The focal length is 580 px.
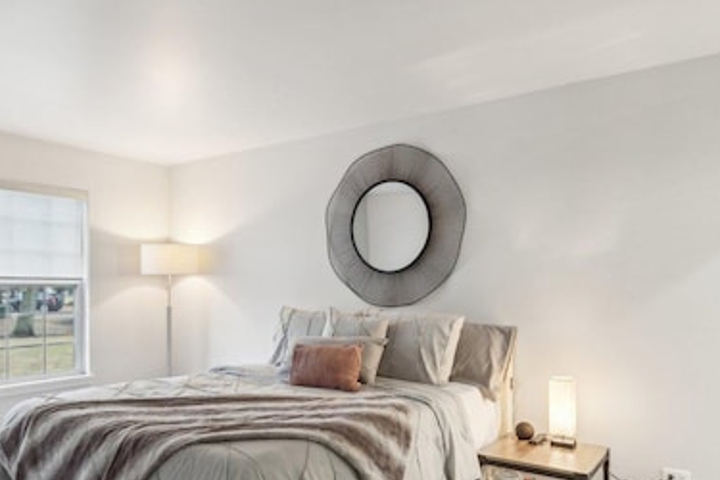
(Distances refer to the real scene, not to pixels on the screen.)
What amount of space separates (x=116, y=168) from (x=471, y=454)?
150 inches

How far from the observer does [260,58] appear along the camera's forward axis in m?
2.98

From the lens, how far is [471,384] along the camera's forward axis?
3.18m

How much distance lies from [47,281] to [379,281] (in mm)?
2635

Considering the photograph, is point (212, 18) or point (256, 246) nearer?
point (212, 18)

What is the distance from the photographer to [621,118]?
10.6 ft

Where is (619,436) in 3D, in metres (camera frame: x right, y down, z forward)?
(1.38, 1.06, 3.08)

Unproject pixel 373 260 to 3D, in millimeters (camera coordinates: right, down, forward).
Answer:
(86, 149, 4013)

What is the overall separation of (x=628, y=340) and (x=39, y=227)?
4.15m

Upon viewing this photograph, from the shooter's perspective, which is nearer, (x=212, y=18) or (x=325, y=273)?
(x=212, y=18)

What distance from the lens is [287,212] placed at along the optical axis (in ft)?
14.9

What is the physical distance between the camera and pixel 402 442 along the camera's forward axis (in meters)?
2.30

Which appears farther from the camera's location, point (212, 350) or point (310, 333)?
point (212, 350)

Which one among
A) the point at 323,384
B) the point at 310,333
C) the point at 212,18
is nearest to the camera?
the point at 212,18

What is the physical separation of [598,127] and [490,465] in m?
1.90

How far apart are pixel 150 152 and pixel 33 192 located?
97cm

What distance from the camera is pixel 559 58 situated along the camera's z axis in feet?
9.98

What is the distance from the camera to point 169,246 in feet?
15.6

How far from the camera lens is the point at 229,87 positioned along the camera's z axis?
11.1ft

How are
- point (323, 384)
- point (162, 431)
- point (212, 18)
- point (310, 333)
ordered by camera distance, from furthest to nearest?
point (310, 333) → point (323, 384) → point (212, 18) → point (162, 431)

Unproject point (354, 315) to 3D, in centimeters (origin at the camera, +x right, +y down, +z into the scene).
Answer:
(-4, 48, 355)

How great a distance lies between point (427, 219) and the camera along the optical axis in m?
3.81

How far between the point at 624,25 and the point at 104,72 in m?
2.56
